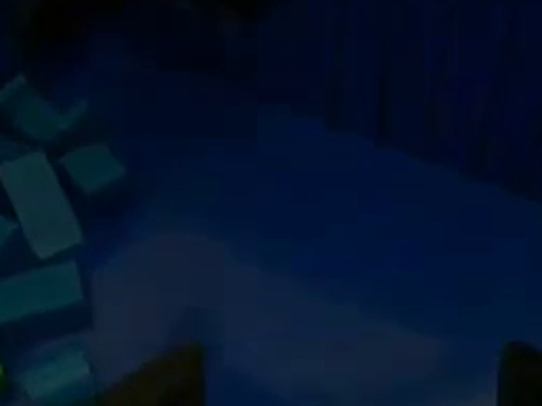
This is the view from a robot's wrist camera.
**Question:** What's the camera's distance to point x=340, y=398?
[a] 0.32 m
[b] 1.27 m
[c] 0.80 m
[d] 0.51 m
**Answer:** a

**Question:** What's the camera's distance to point x=218, y=143?
[a] 0.10 m
[b] 0.44 m
[c] 0.21 m
**Answer:** b

**Question:** What's the camera's distance to point x=415, y=30?
[a] 0.24 m
[b] 0.58 m
[c] 0.37 m
[d] 0.90 m
**Answer:** c

**Question:** What's the camera's distance to point x=352, y=189?
[a] 0.69 m
[b] 0.24 m
[c] 0.40 m
**Answer:** c

**Question:** What's the camera's distance to point x=419, y=114?
[a] 1.86 m
[b] 4.00 m
[c] 0.86 m
[d] 0.40 m
**Answer:** d

**Question:** What's the camera's distance to point x=114, y=396?
[a] 0.25 m
[b] 0.05 m
[c] 0.14 m
[d] 0.08 m
**Answer:** d

**Question:** Not the pixel distance, the real one: how far is point x=415, y=30 from point x=340, y=398?
[a] 0.04 m
[b] 0.20 m
[c] 0.09 m
[d] 0.02 m
**Answer:** b

